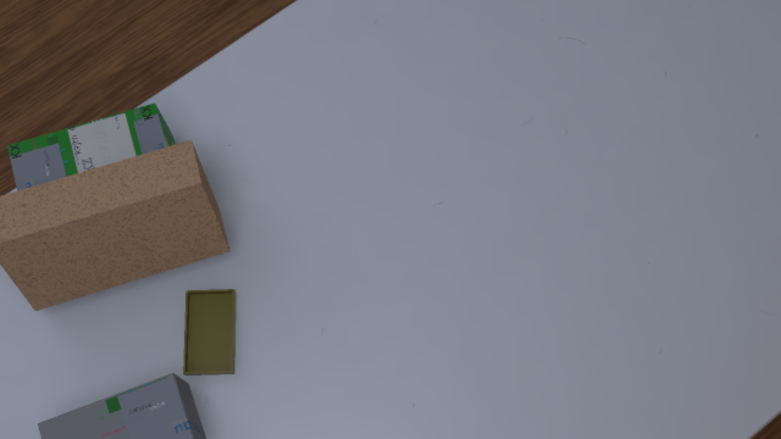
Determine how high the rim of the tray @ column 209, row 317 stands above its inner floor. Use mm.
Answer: 8
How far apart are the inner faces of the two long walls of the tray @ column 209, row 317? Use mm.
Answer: 37
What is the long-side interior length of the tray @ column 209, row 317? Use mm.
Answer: 65
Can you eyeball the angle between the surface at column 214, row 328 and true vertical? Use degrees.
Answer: 90
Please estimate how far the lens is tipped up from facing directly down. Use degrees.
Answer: 18
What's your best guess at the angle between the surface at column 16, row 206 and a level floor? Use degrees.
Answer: 21
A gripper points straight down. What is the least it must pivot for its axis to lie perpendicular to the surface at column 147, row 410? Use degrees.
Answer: 0
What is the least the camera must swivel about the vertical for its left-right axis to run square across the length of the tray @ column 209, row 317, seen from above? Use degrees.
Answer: 2
